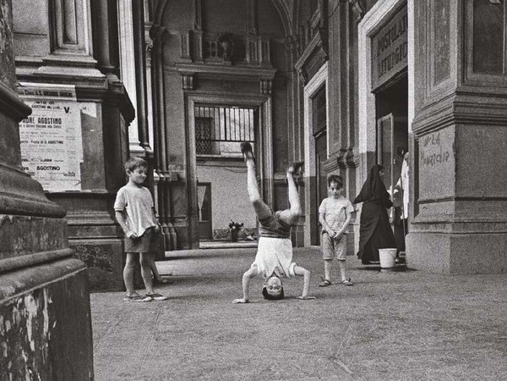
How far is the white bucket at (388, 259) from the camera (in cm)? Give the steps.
Edges: (387, 248), (387, 268)
True size ≈ 28.8 cm
Apparent size = 268 - 248 = 20 px
Focal length ≈ 380 px
Distance = focal length × true size / apparent size = 380 × 28.8 / 20 = 547.2 cm
